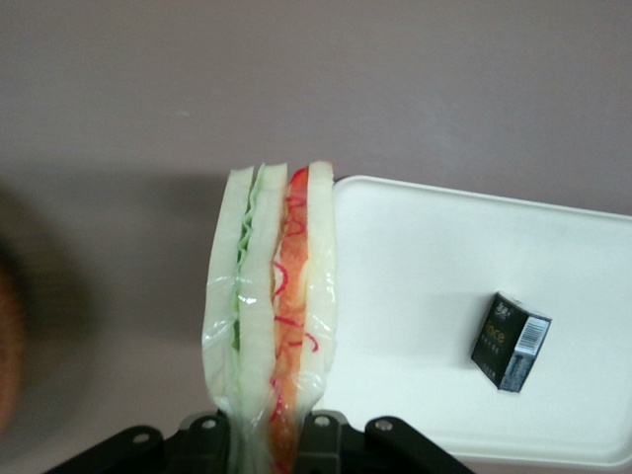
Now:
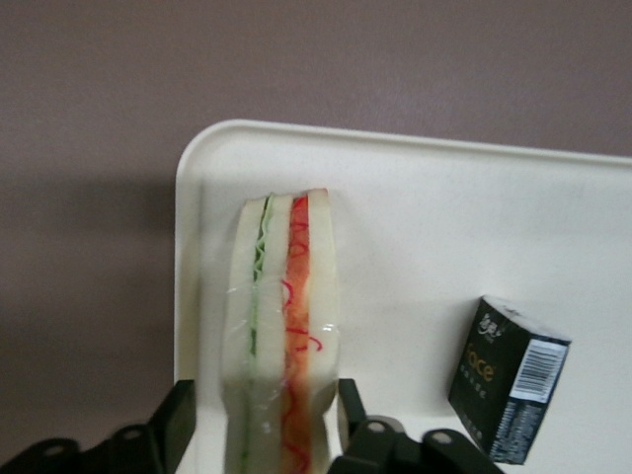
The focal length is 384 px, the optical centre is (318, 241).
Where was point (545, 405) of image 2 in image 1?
[535, 356]
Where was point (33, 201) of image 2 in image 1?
hidden
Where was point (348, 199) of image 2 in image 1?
[420, 225]
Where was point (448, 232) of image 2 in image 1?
[480, 249]
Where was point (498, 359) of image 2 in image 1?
[507, 329]
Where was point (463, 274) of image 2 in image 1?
[487, 276]
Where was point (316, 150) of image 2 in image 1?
[404, 194]
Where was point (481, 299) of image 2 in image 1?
[497, 293]
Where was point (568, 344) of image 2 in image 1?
[550, 320]
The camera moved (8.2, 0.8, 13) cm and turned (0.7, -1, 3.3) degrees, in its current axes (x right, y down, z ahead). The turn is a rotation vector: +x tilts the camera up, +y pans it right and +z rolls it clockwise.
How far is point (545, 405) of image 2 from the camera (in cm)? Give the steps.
Same point in image 1: (535, 356)
Lens distortion: small
Without the rotation = (535, 356) rotated by (-0.7, 1, -3.3) degrees = (551, 349)
Parallax in y = 349 - 405 = -56 px
Pixels from centre = 349 - 241 = 108 px
Depth = (focal length × move down - pixels from centre × move ahead) / parallax = (384 × 0.8 - 108 × 13) / (-56) = (307.2 - 1404) / (-56) = -1096.8 / (-56) = 19.6 cm
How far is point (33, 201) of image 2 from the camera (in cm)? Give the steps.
Same point in image 1: hidden, so can't triangulate
Depth by eye ≈ 21.0 cm
